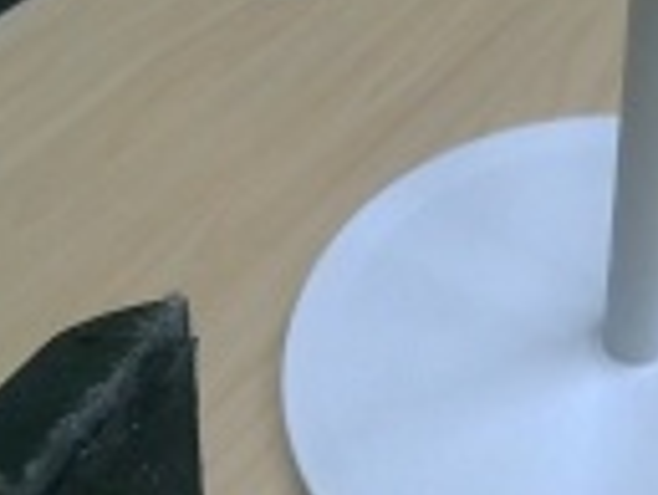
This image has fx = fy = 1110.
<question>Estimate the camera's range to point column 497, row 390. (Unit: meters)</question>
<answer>0.312 m</answer>
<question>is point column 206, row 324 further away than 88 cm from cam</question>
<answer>no</answer>
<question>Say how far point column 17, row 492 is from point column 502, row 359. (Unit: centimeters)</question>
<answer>26.1 cm</answer>
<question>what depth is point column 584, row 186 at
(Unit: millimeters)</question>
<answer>366 mm</answer>
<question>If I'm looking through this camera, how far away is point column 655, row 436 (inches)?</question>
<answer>11.5 in</answer>
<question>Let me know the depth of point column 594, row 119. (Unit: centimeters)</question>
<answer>38.8 cm</answer>
